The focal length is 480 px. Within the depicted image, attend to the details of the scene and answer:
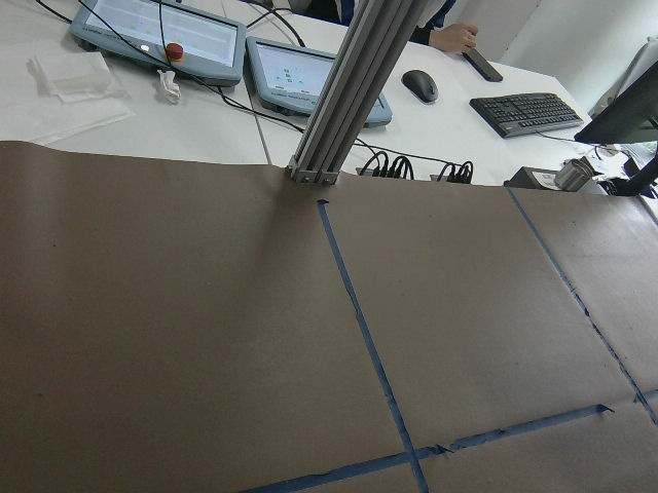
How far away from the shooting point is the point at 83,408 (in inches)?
15.58

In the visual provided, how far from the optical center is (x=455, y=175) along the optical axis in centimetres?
92.6

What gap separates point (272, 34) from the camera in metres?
1.101

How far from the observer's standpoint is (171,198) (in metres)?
0.566

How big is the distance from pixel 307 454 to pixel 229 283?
7.66 inches

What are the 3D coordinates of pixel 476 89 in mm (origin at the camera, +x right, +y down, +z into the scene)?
(417, -453, 1356)

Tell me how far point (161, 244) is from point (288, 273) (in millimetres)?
145

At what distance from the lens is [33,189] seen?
50.4 centimetres

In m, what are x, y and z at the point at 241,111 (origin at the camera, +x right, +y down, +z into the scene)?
(-0.165, -0.257, 0.890)

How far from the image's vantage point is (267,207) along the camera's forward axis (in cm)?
61.6

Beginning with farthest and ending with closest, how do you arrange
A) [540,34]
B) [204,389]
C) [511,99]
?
1. [540,34]
2. [511,99]
3. [204,389]

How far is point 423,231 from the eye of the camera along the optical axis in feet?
2.316

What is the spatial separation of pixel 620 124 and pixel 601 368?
640 mm

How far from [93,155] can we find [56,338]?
0.783 feet

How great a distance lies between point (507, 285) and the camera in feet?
2.305

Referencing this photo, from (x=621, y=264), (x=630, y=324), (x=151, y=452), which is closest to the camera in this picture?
(x=151, y=452)

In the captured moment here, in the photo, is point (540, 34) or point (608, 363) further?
point (540, 34)

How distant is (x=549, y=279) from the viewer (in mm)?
749

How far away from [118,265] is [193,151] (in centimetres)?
33.9

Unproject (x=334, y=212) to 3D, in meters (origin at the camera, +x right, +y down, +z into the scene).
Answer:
(0.007, -0.051, 0.660)

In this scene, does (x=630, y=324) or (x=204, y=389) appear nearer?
(x=204, y=389)

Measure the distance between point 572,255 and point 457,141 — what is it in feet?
1.387

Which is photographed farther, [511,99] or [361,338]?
[511,99]
